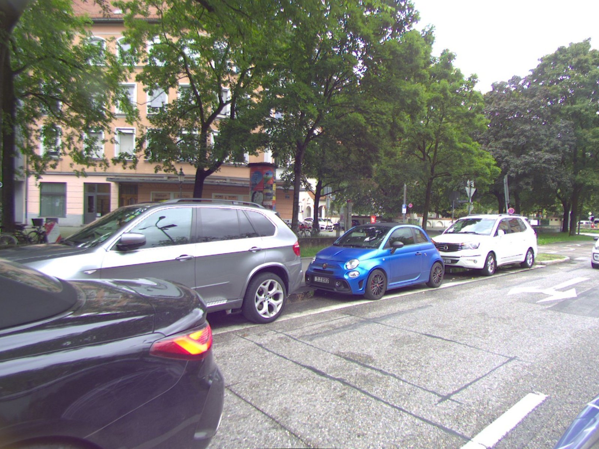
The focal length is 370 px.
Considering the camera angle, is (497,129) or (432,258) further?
(497,129)

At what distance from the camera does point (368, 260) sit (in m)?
7.20

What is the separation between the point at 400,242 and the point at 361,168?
251 inches

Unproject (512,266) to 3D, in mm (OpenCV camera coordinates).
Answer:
(7292, 1395, 12729)

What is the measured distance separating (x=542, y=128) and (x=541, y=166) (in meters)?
3.27

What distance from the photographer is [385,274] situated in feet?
24.2

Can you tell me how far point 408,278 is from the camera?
8.02 meters

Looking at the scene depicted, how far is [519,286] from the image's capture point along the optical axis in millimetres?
8823

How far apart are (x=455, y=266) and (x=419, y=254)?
3338 mm

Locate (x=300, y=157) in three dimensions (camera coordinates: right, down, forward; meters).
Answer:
(0.01, -2.51, 14.46)

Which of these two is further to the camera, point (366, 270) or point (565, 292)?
point (565, 292)

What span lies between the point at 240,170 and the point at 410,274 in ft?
78.5

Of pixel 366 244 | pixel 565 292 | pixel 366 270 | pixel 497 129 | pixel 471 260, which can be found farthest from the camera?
pixel 497 129

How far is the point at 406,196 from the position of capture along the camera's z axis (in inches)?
1626

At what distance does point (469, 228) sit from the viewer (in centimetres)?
1283

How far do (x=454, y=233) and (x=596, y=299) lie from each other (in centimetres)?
453

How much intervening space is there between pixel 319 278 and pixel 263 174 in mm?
12051

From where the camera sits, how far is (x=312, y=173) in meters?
16.7

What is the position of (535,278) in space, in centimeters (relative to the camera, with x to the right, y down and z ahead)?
(632, 140, 996)

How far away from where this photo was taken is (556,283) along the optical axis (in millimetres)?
9260

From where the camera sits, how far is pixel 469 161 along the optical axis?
2154 cm

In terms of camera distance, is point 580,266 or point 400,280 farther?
point 580,266

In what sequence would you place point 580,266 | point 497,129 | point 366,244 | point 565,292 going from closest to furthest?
1. point 366,244
2. point 565,292
3. point 580,266
4. point 497,129
